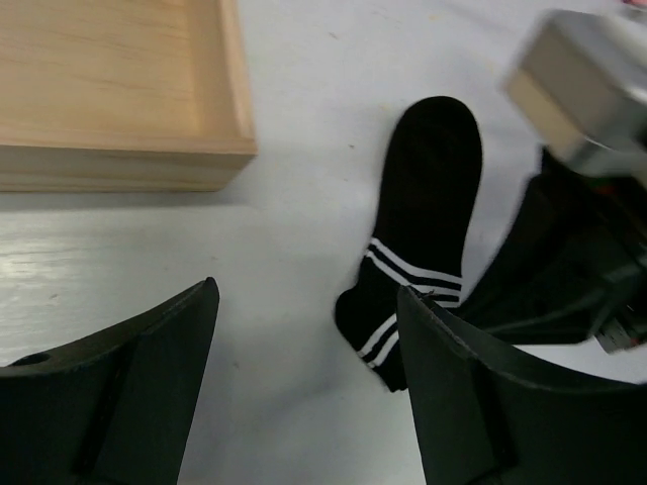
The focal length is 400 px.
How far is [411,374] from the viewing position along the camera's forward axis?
12.3 cm

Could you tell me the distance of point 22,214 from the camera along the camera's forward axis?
152mm

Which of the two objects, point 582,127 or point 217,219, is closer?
point 582,127

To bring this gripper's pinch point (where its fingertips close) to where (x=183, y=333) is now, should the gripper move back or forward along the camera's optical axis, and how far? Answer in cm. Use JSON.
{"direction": "back", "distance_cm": 3.6}

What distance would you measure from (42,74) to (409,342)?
0.589 feet

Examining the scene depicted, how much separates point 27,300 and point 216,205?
0.085 m

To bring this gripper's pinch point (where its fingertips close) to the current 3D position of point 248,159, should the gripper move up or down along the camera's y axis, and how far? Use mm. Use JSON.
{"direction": "up", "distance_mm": 52}

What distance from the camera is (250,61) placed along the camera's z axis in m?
0.217

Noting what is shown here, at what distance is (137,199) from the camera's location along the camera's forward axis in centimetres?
17.5

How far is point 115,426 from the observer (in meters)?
0.078

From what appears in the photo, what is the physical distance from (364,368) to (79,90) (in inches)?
7.60

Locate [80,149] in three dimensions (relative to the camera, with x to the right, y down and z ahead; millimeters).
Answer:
(-77, -31, 125)

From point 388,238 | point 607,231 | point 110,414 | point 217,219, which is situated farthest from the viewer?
point 388,238

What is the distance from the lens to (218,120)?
17.0 cm

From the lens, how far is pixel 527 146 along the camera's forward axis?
34.9cm

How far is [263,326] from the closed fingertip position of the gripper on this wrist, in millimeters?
55

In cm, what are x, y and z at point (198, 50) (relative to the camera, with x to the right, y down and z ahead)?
(-5.9, -9.3, 18.8)

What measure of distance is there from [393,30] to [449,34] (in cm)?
6.4

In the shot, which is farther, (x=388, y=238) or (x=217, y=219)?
(x=388, y=238)

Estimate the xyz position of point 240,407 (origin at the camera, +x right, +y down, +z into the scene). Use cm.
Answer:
(-3.8, 7.5, 18.1)

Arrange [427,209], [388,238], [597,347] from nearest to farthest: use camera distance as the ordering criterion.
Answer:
[388,238] → [427,209] → [597,347]

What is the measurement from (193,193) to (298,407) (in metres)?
0.117

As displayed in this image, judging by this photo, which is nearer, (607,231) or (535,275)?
(607,231)

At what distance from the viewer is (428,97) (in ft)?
0.929

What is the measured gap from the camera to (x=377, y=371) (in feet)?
0.715

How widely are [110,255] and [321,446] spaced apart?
13.6cm

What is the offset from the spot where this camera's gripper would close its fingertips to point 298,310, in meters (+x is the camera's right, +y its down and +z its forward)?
(-0.006, 0.016, 0.056)
